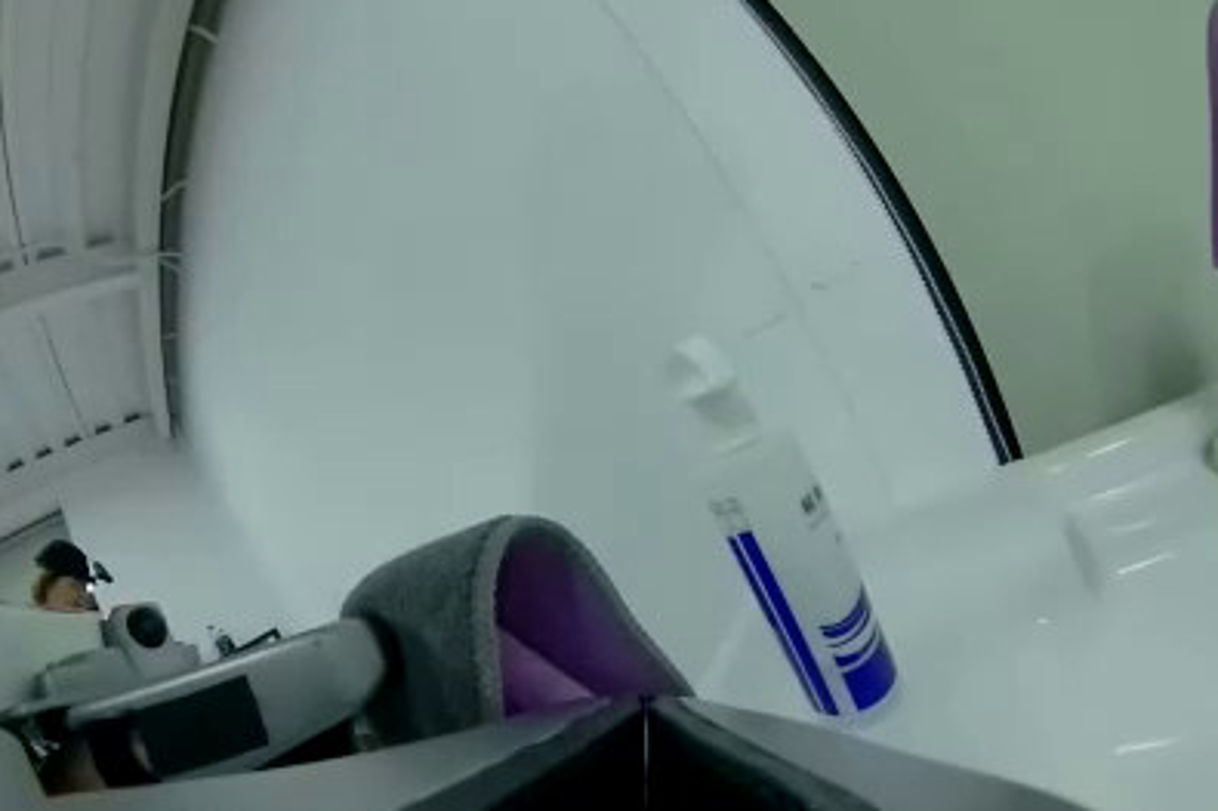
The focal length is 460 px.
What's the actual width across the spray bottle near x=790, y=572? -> ~5.6 centimeters
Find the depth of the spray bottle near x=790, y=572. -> ~22.9 centimeters
